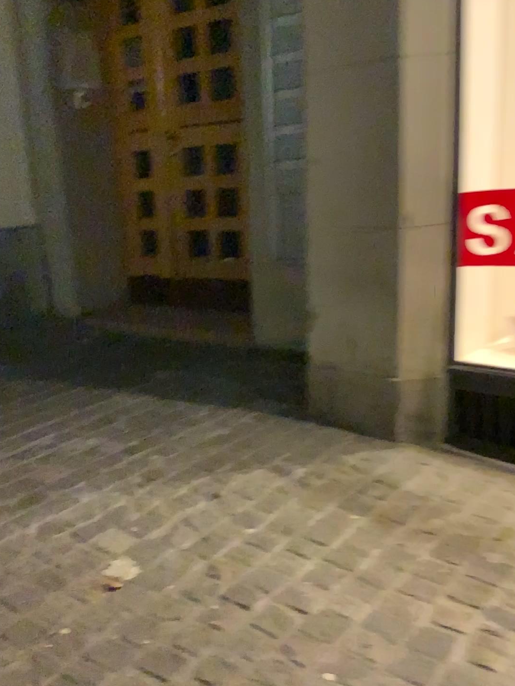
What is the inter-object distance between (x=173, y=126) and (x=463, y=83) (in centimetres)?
199

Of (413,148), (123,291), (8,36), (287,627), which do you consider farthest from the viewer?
(123,291)

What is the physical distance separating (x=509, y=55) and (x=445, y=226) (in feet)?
2.91

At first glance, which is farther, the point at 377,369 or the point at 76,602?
the point at 377,369

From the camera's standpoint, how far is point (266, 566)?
200 centimetres

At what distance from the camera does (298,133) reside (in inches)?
127

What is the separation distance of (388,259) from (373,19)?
0.77 meters

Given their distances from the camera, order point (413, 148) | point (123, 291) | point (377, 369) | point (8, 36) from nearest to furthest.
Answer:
point (413, 148), point (377, 369), point (8, 36), point (123, 291)

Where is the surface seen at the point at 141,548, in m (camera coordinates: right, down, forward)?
(-0.33, 0.58, 2.09)

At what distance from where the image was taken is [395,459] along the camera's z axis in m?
2.61

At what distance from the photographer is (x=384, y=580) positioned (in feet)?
6.34

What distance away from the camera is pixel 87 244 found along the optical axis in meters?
4.64

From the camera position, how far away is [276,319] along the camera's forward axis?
3598mm

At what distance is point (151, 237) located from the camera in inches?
180

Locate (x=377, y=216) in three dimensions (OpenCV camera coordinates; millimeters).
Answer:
(408, -433, 2623)

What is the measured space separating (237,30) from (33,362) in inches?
75.1

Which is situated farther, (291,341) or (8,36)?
(8,36)

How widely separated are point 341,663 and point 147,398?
179cm

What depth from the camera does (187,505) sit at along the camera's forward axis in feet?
7.60

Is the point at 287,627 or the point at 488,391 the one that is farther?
the point at 488,391

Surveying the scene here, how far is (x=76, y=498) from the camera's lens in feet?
7.76

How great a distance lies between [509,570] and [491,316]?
1.08 m

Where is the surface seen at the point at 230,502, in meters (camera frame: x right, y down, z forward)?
(-0.08, 0.50, 2.34)
